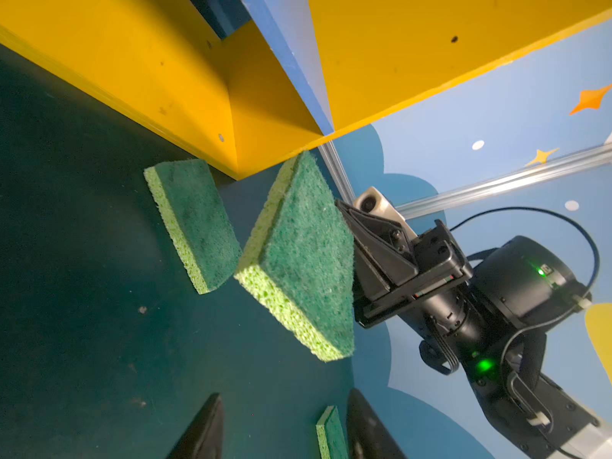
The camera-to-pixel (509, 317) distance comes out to 21.6cm.
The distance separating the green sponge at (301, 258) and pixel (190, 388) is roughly 17.4cm.
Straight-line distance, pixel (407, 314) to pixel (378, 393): 58.7cm.
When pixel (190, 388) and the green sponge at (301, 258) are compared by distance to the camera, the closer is the green sponge at (301, 258).
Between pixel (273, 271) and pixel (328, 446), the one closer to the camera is pixel (273, 271).
